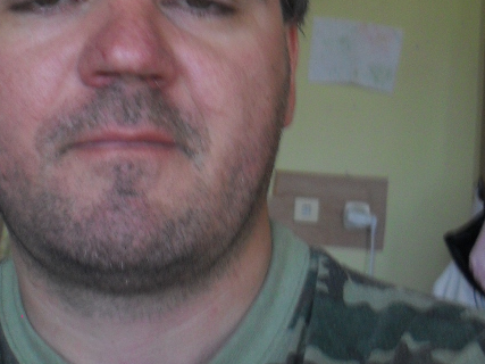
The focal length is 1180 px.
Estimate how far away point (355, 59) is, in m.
3.966
